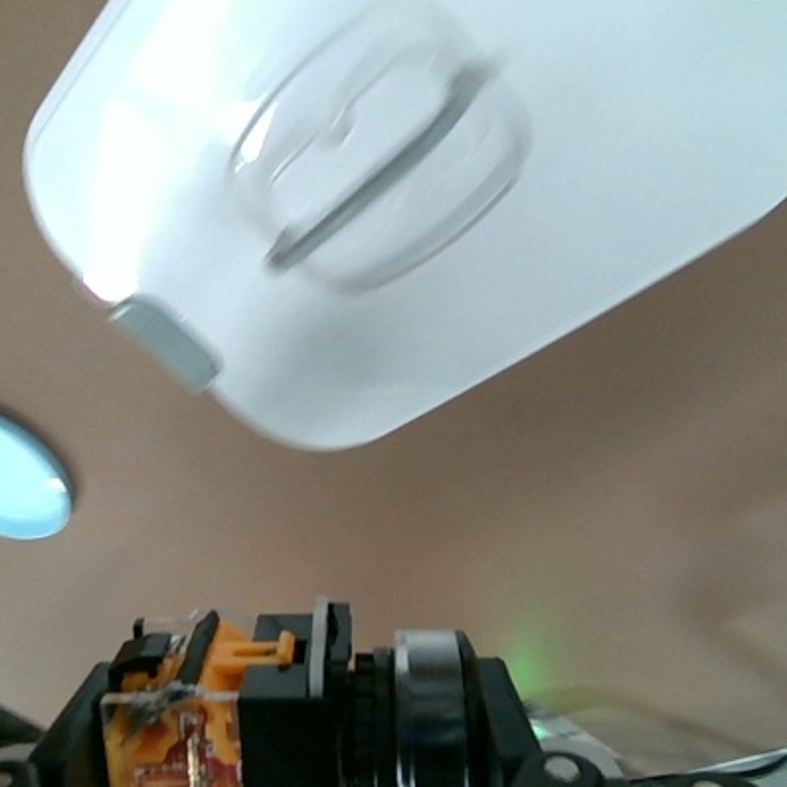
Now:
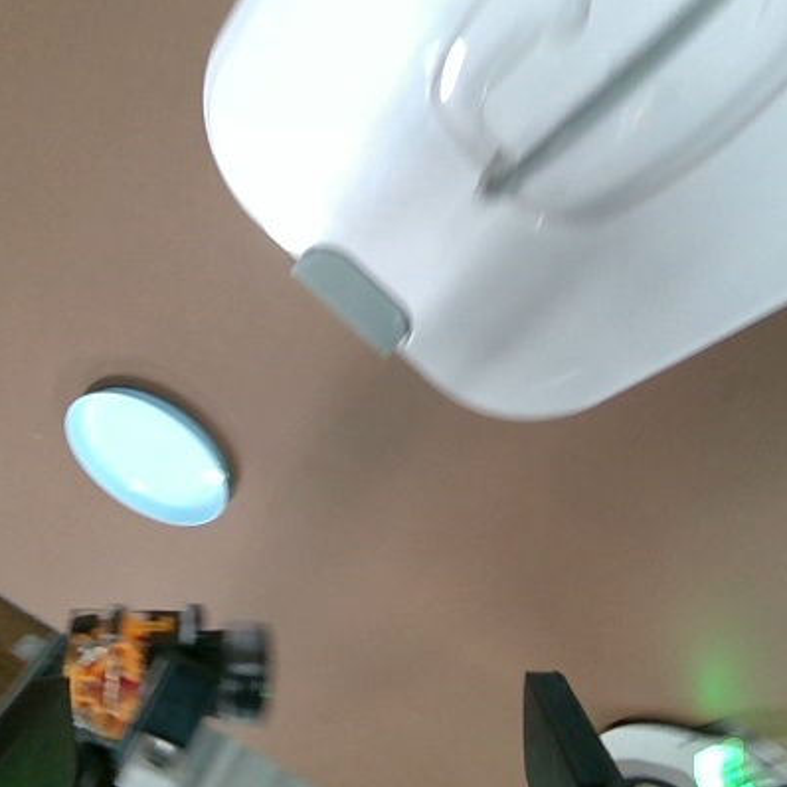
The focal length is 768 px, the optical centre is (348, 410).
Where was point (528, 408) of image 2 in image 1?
[325, 440]
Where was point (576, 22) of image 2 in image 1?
[340, 132]
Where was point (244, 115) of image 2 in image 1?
[60, 181]
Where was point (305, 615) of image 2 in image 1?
hidden
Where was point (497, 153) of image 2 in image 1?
[282, 231]
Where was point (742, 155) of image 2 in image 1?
[476, 245]
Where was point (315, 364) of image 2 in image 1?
[150, 387]
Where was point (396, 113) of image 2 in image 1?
[196, 190]
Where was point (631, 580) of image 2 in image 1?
[444, 581]
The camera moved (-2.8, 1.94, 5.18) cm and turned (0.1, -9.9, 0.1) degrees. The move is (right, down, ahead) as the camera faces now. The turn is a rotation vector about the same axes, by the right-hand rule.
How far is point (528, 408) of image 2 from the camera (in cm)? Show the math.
In image 1: (325, 440)
Lens distortion: small
With the camera's turn undone = (325, 440) rotated by (-0.1, 9.9, -0.1) degrees = (459, 442)
Disparity in x = 459 − 528 = -69 px
Pixels from centre = 459 − 348 = 111 px
Depth = (focal length × move right − pixels from centre × move ahead) ÷ disparity = (768 × (-2.8) − 111 × 5.18) ÷ (-69) = (-2150.4 − 574.98) ÷ (-69) = -2725.38 ÷ (-69) = 39.5 cm
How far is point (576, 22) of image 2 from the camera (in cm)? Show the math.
In image 1: (340, 132)
Lens distortion: small
With the camera's turn undone = (340, 132) rotated by (-0.1, 9.9, -0.1) degrees = (473, 130)
Disparity in y = 130 − 22 = 108 px
Pixels from centre = 130 − 410 = -280 px
Depth = (focal length × move down − pixels from centre × move ahead) ÷ disparity = (768 × 1.94 − (-280) × 5.18) ÷ 108 = (1489.92 − (-1450.4)) ÷ 108 = 2940.32 ÷ 108 = 27.2 cm
